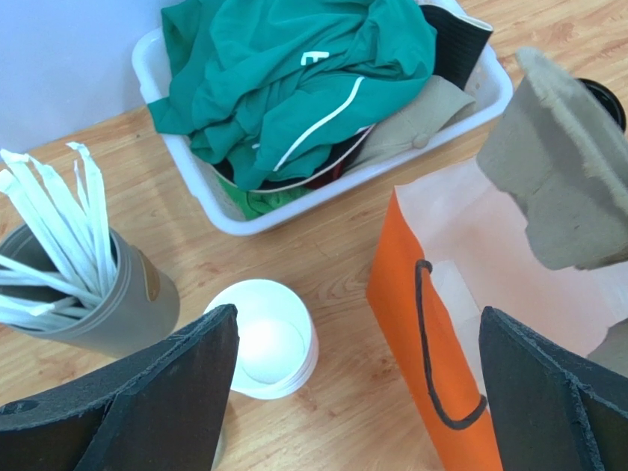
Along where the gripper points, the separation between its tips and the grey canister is 157 mm.
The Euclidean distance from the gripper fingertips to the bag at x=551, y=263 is 86 mm.
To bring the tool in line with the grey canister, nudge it left.
